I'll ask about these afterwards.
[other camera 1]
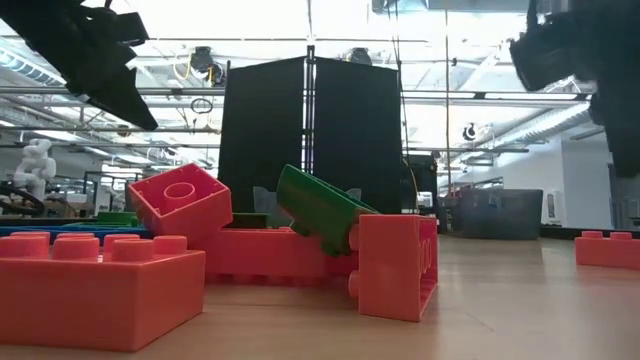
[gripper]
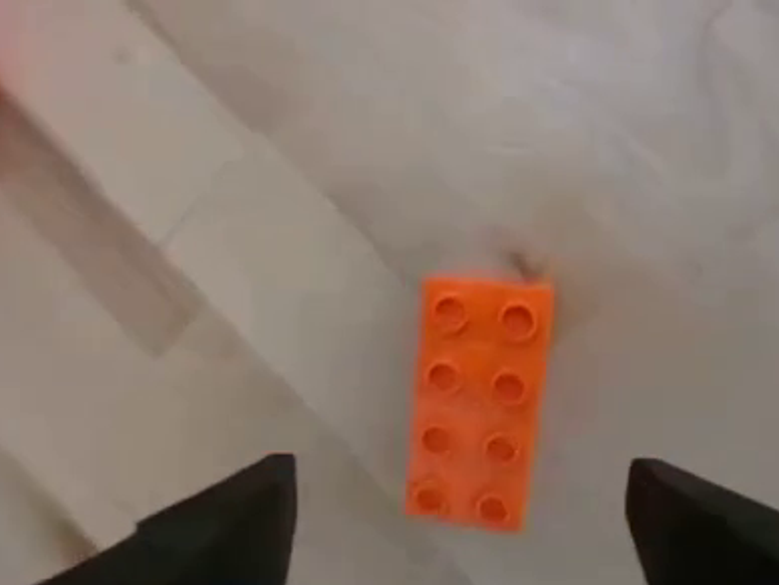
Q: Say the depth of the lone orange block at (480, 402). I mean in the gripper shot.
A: approximately 0.153 meters
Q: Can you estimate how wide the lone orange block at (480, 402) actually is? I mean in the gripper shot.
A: approximately 0.029 meters
